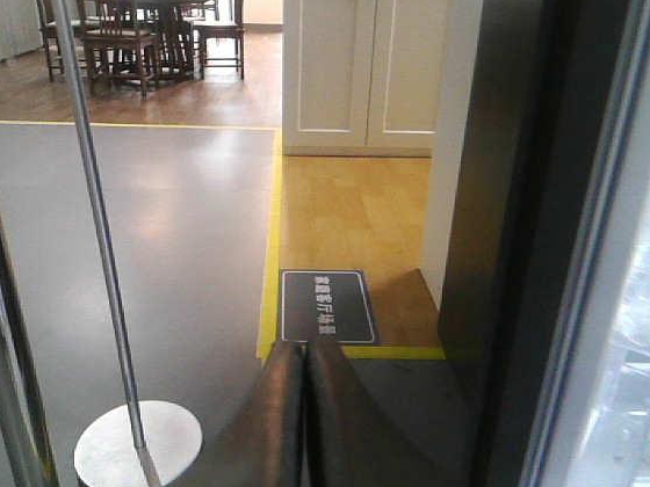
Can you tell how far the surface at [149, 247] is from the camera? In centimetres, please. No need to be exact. ~219 cm
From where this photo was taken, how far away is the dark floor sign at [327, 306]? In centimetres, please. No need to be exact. ~186 cm
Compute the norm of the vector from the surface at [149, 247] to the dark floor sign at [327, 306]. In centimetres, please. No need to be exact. ~78 cm
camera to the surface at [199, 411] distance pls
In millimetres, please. ~1415 mm
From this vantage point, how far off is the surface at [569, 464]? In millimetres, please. ~608 mm
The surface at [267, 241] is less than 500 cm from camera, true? Yes
